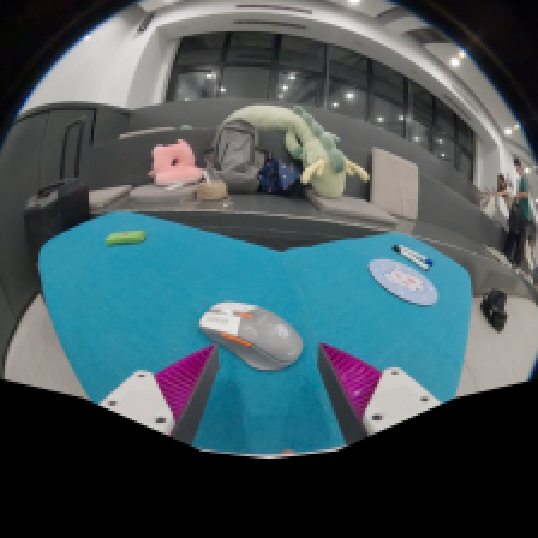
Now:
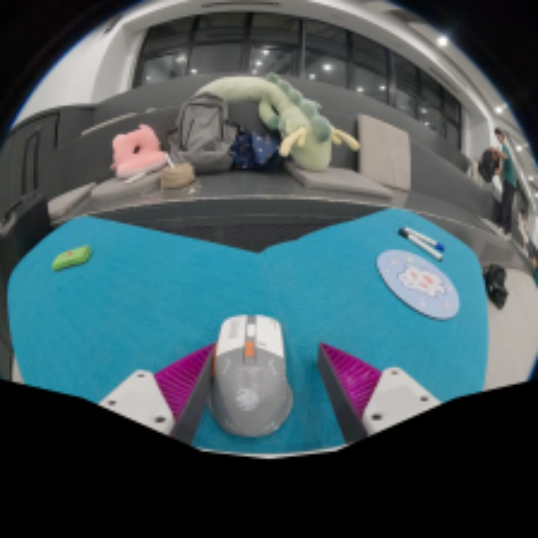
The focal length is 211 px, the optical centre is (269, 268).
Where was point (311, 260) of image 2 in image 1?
[319, 259]
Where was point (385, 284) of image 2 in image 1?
[373, 278]
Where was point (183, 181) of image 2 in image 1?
[218, 196]
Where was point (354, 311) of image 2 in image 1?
[347, 288]
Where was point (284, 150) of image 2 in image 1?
[305, 178]
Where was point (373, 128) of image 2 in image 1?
[385, 161]
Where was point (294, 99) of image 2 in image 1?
[316, 133]
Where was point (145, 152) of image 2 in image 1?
[182, 165]
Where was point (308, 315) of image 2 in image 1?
[315, 287]
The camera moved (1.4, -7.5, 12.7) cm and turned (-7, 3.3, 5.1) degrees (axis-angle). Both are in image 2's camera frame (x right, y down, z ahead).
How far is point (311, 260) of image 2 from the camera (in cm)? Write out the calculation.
In image 1: (319, 259)
Lens distortion: small
Without the rotation = (319, 259) rotated by (7, -3.3, -5.1) degrees = (305, 229)
Parallax in y = 229 - 260 = -31 px
Pixels from centre = 229 - 268 = -39 px
Depth = (focal length · move down - pixels from centre · move ahead) / parallax = (211 · (-7.5) - (-39) · 12.7) / (-31) = (-1582.5 - (-495.3)) / (-31) = -1087.2 / (-31) = 35.1 cm
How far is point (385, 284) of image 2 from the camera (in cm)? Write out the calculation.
In image 1: (373, 278)
Lens distortion: too large to triangulate
Depth ≈ 30.3 cm
